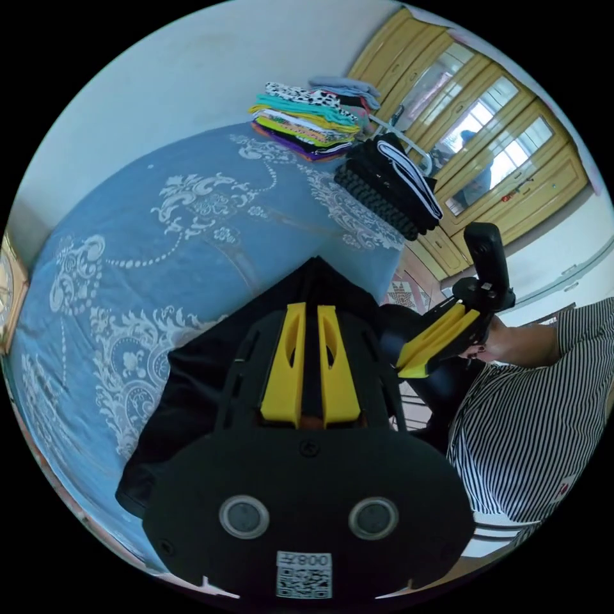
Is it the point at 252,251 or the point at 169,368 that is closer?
the point at 169,368

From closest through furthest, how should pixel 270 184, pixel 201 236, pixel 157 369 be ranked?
pixel 157 369, pixel 201 236, pixel 270 184

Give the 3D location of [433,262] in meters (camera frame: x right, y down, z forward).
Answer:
(1.659, -0.671, 2.030)

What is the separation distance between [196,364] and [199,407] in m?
0.095

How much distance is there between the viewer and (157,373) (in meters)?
0.316

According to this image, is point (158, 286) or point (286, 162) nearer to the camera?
point (158, 286)

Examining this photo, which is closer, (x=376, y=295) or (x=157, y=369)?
(x=157, y=369)

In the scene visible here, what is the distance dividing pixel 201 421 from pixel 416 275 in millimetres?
2357

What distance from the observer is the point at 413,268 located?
1966 millimetres

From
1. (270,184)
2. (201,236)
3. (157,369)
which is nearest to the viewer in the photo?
(157,369)

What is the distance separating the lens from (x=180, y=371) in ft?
1.058

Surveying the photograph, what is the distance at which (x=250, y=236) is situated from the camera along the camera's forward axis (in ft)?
1.676

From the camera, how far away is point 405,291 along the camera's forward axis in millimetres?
1750

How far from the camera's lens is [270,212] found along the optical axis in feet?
1.858

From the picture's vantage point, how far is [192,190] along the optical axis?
0.485 metres

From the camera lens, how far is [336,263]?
581mm

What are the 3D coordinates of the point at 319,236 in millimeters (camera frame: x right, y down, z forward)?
(33, -268, 599)

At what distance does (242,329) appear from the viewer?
1.317 ft

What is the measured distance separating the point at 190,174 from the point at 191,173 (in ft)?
0.036

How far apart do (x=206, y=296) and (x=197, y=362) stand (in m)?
0.170

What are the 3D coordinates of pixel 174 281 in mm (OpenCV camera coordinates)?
(-360, -83, 393)

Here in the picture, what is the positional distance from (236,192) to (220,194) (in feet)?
0.191

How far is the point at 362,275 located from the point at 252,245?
0.374 m
